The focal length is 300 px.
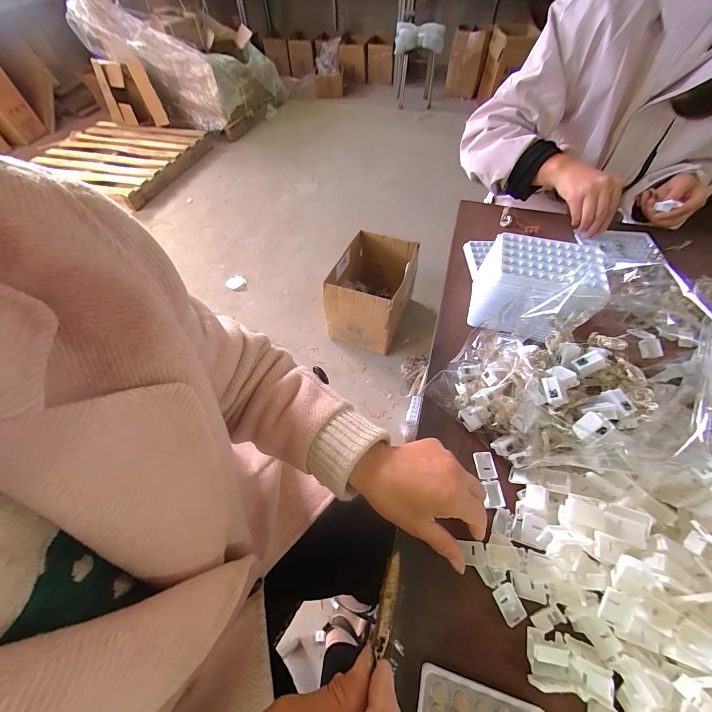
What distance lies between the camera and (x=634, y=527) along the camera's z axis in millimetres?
249

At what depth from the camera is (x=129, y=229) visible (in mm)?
196

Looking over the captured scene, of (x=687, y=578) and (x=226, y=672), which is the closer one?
(x=687, y=578)

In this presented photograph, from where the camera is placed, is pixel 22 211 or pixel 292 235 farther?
pixel 292 235

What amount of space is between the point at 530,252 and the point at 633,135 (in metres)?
0.472

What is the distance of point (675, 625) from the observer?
0.713 feet

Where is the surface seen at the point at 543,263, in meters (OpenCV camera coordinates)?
(0.237, -0.117, 0.378)

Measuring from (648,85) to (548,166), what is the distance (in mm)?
206

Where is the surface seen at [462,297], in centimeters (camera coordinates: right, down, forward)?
(17.2, -9.4, 48.2)

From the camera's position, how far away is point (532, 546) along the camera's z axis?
11.20 inches

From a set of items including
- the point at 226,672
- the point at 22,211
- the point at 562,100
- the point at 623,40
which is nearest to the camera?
the point at 22,211

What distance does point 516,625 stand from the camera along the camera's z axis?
259 mm

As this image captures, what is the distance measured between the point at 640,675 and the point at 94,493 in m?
0.383

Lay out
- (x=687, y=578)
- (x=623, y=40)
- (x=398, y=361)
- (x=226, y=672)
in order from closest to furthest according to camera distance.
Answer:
(x=687, y=578), (x=226, y=672), (x=623, y=40), (x=398, y=361)

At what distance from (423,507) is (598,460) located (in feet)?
0.572

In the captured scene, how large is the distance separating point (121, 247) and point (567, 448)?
1.308ft

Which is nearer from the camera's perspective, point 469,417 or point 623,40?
point 469,417

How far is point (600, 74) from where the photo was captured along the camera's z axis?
50.9 centimetres

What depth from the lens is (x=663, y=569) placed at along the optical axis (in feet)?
0.746

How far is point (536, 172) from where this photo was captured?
562 mm

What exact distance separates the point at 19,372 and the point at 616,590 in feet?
1.330

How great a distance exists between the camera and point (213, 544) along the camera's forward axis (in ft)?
0.731

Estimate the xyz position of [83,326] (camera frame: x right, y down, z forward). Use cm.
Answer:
(-16.0, -1.7, 17.6)
